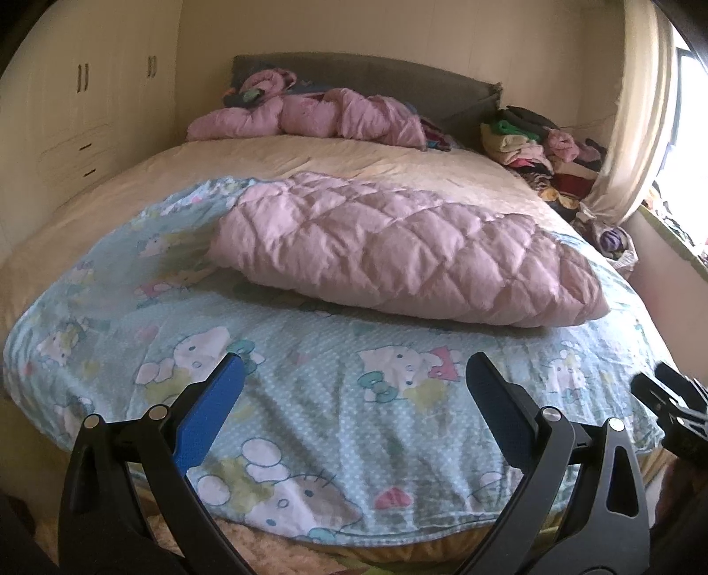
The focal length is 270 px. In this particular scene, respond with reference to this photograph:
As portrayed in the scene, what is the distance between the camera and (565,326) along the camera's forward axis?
30.4 centimetres

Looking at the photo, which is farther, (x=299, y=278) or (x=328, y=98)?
(x=328, y=98)

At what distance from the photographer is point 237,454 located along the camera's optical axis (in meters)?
0.185

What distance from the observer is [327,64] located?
1.584 meters

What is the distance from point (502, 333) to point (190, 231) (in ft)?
1.820

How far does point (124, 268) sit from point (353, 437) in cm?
44.0

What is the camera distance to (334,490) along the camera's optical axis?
6.89 inches

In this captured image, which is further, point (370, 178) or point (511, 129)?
point (511, 129)

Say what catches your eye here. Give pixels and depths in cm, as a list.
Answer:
- blue cartoon-cat sheet [336,398]: 24.4 cm
- pink quilted coat [398,252]: 29.5 cm
- big bed [310,164]: 86.4 cm

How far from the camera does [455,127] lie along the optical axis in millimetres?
1750

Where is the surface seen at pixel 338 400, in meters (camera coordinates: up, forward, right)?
(-0.113, 0.241, -0.015)

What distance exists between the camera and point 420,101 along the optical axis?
167.9cm

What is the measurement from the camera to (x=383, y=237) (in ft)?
0.997

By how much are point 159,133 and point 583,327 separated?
3.069 meters

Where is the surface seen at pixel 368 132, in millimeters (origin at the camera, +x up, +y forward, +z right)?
(786, 1288, 78)

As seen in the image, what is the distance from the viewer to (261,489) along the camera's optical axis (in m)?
0.165

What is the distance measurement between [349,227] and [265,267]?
0.347 feet

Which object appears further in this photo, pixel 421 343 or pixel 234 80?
pixel 234 80
